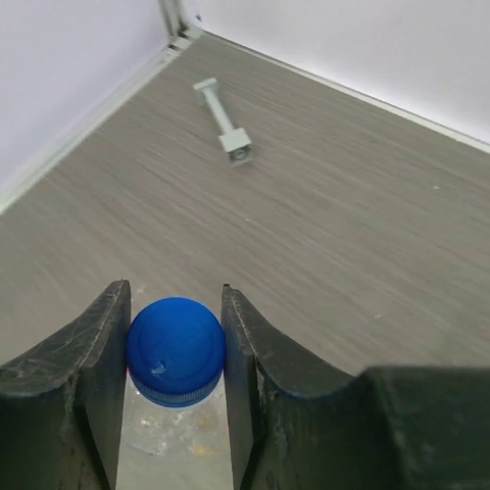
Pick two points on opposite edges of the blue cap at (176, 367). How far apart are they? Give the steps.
Real size ≈ 3.1 cm
Endpoints: (176, 297), (176, 406)
Size in pixels = 406 − 297 = 109 px
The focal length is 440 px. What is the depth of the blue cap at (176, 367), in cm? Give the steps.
Distance = focal length × real size ÷ size in pixels = 440 × 3.1 ÷ 109 = 12.5 cm
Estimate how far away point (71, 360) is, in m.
0.08
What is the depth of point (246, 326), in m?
0.10
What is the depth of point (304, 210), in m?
0.50
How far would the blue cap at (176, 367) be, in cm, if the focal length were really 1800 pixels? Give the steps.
Distance = focal length × real size ÷ size in pixels = 1800 × 3.1 ÷ 109 = 51.2 cm
